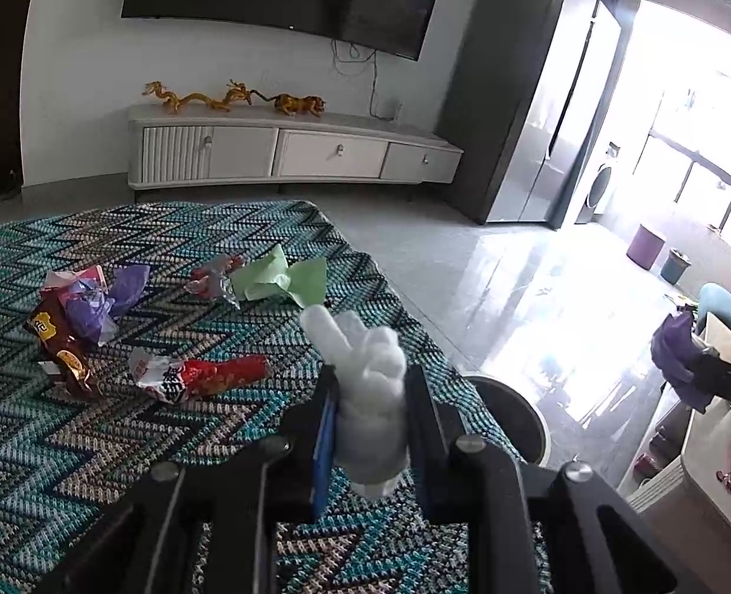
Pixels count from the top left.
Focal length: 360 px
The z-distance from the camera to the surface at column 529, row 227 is 8.0 feet.
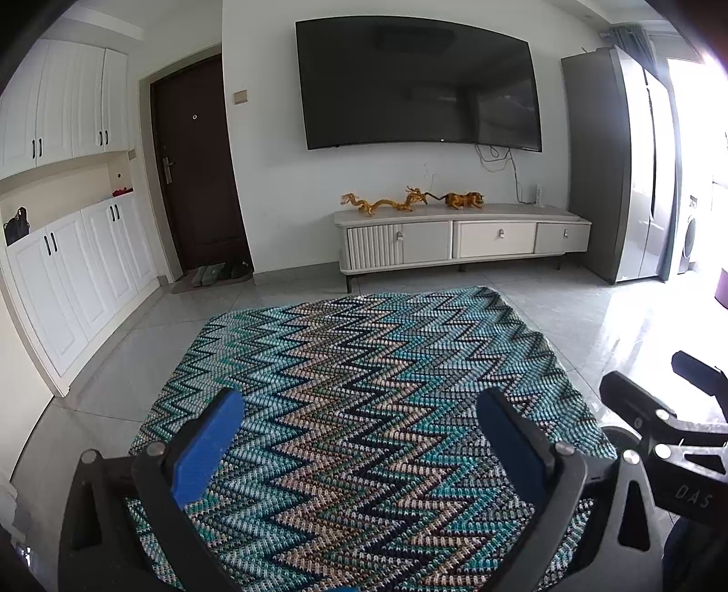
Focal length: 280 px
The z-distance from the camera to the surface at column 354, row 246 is 4.8 feet.
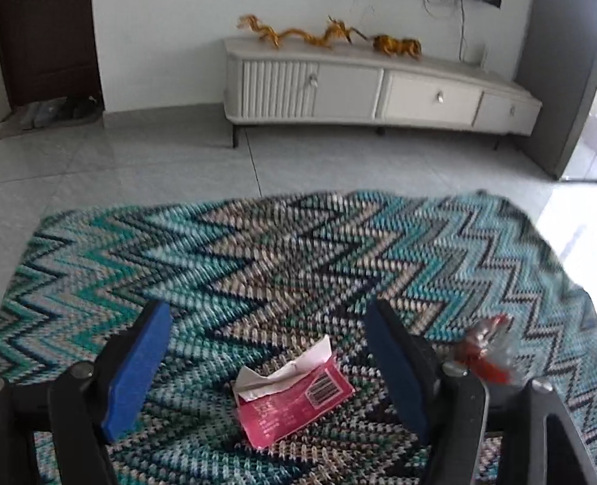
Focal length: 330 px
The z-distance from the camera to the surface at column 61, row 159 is 3.8 feet.
